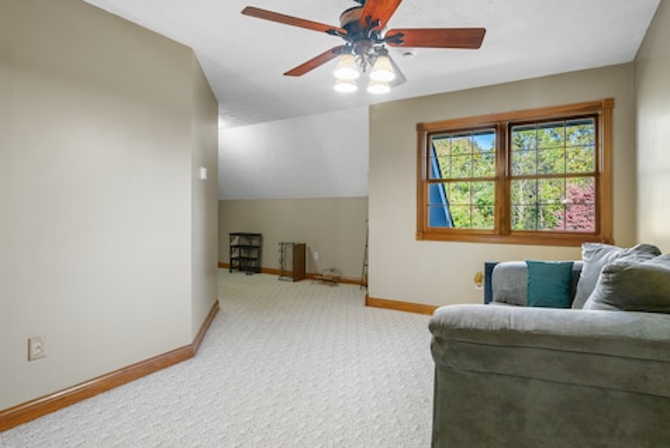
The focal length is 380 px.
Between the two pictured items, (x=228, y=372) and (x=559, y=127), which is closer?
(x=228, y=372)

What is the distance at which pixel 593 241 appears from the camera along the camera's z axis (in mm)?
3393

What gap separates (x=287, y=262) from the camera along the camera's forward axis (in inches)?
273

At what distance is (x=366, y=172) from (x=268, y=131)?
5.34ft

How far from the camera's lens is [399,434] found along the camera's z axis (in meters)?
1.98

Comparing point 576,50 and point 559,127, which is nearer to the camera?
point 576,50

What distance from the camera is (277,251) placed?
7104 millimetres

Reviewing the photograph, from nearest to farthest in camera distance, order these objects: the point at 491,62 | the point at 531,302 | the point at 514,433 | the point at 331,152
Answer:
the point at 514,433 < the point at 531,302 < the point at 491,62 < the point at 331,152

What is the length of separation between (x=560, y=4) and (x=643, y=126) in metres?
1.24

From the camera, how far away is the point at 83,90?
2.45m

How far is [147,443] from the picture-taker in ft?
6.51

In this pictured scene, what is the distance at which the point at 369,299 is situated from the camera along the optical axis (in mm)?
4666

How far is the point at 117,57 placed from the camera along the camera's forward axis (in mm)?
2626

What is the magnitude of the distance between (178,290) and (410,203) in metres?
2.59

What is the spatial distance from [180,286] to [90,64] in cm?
166

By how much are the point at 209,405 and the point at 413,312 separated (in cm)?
259

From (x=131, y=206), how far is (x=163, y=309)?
31.7 inches

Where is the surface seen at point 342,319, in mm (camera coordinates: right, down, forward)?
(100, 1029, 4147)

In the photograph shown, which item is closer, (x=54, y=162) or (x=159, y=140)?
(x=54, y=162)

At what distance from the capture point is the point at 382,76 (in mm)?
2020

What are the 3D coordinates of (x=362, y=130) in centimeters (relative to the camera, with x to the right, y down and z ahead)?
(39, -128, 509)

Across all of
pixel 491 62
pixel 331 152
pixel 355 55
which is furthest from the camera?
pixel 331 152

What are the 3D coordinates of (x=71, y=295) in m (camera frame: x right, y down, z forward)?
(-1.59, 0.43, 2.42)
